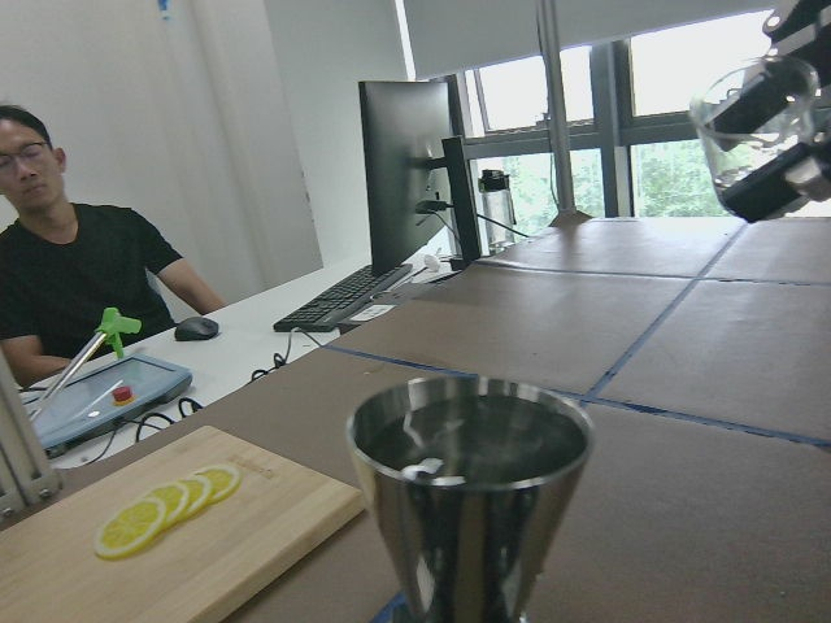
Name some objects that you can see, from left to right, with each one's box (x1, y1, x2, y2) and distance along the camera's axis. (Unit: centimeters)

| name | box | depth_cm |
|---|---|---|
| wooden cutting board | [0, 427, 364, 623] | 42.6 |
| yellow lemon slice | [93, 497, 166, 559] | 47.1 |
| yellow lemon slice | [145, 482, 191, 530] | 49.7 |
| black computer mouse | [174, 317, 219, 341] | 130.6 |
| yellow lemon slice | [179, 474, 213, 520] | 50.9 |
| yellow lemon slice | [195, 465, 242, 504] | 52.7 |
| black keyboard | [273, 263, 412, 332] | 135.7 |
| black computer monitor | [358, 82, 453, 274] | 109.4 |
| clear water bottle | [478, 170, 515, 254] | 143.1 |

